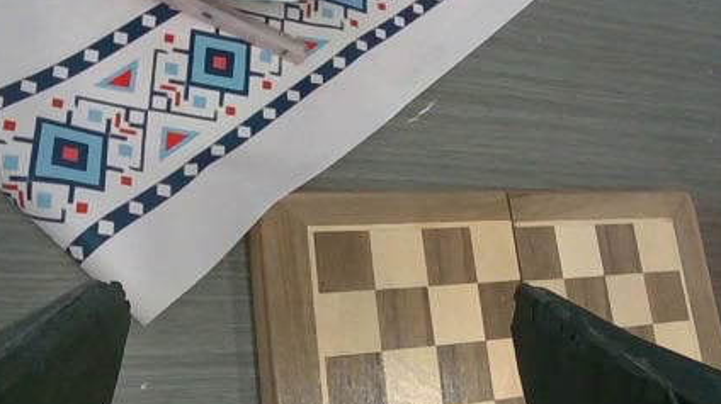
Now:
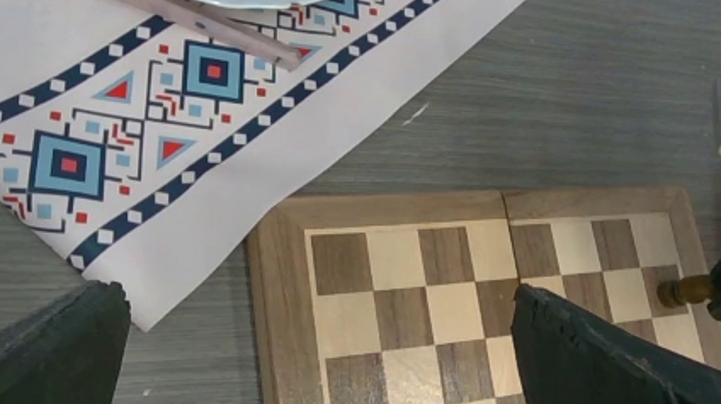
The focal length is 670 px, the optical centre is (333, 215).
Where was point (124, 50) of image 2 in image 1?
[129, 37]
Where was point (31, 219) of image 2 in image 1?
[30, 208]
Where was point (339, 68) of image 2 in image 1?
[346, 63]
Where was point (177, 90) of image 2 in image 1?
[182, 81]
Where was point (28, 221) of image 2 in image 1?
[27, 210]
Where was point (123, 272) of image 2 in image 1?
[123, 265]
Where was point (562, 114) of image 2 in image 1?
[568, 116]
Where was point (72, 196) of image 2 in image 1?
[73, 185]
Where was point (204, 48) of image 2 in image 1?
[211, 38]
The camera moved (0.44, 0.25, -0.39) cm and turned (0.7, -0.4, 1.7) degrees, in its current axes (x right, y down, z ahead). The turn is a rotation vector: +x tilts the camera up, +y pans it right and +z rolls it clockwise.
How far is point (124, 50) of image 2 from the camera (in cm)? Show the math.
Match in image 1: (129, 37)
Lens distortion: small
Corrected for the turn = (129, 37) rotated by (-0.7, 0.4, -1.7) degrees = (130, 52)
Parallax in x = 130 − 124 = 6 px, too small to triangulate
Depth ≈ 35.0 cm
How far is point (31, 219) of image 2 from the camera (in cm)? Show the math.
Match in image 1: (30, 208)
Lens distortion: small
Corrected for the turn = (30, 208) rotated by (-0.7, 0.4, -1.7) degrees = (36, 225)
Parallax in y = 225 − 219 = 6 px, too small to triangulate
Depth ≈ 30.4 cm
